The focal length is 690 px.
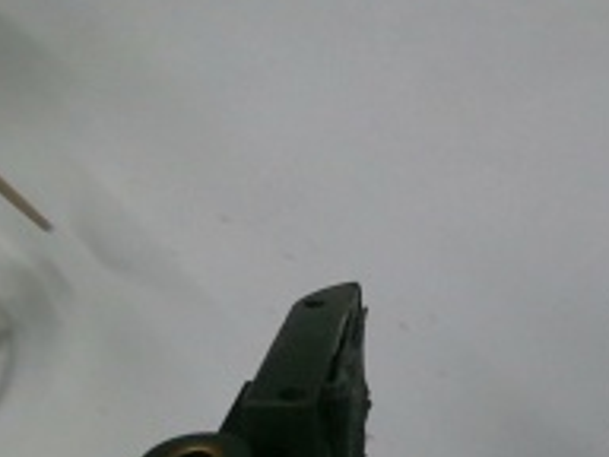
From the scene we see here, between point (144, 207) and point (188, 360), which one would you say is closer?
point (188, 360)

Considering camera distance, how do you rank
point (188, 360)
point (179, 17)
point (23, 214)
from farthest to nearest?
point (179, 17), point (23, 214), point (188, 360)

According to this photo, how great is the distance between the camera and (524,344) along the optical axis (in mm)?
201

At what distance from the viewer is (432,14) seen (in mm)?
327

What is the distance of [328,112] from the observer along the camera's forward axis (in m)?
0.30

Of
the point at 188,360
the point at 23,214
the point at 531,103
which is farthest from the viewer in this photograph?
the point at 23,214

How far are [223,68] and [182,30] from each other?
1.87 inches

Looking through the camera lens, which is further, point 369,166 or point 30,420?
point 369,166

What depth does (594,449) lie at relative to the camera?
17.4cm

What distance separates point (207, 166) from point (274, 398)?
0.23 metres

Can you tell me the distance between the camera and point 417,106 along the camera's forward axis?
28.8cm

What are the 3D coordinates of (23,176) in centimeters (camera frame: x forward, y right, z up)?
(33.3, -12.0, 2.2)

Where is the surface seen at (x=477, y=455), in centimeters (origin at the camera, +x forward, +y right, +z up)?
(18.4, 4.8, -6.3)

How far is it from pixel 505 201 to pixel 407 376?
76 mm

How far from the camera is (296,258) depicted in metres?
0.25

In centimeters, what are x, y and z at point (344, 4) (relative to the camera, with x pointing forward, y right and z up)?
(35.3, 2.1, 11.0)

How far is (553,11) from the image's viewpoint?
0.30 meters

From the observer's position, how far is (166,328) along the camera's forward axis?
0.25 meters

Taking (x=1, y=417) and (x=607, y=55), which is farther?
(x=607, y=55)

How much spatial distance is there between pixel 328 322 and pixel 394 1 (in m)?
0.28

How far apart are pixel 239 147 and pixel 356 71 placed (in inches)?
2.47

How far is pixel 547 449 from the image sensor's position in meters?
0.18

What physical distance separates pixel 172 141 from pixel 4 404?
12.7 cm
